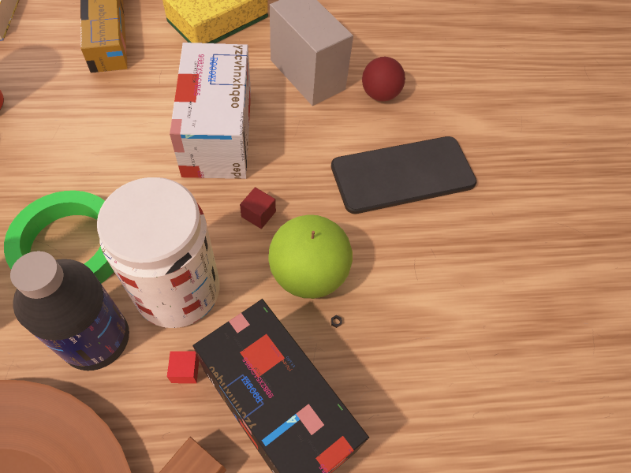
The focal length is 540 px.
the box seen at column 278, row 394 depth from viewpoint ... 401 millimeters.
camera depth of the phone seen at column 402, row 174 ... 589 millimeters.
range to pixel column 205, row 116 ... 529 millimeters.
